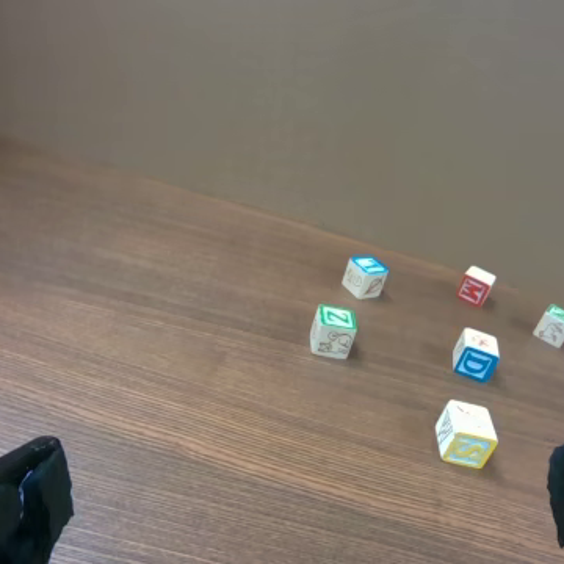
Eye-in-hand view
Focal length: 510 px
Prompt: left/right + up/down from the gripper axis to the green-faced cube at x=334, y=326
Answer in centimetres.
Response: Move the gripper 1.1 centimetres right and 13.3 centimetres down.

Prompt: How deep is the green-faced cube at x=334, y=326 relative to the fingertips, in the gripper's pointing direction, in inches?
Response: 10.7 inches along the approach axis.

